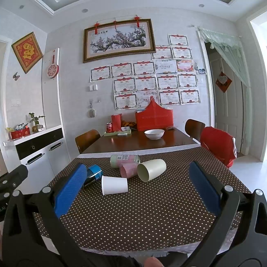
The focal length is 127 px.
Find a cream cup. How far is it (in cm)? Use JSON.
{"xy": [151, 169], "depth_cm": 44.8}
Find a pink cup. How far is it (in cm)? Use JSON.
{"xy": [128, 169], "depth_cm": 48.5}
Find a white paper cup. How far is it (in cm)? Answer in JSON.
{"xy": [114, 184], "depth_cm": 38.7}
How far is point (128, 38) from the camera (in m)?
1.383
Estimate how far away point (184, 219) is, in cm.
25.4
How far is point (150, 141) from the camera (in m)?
1.011
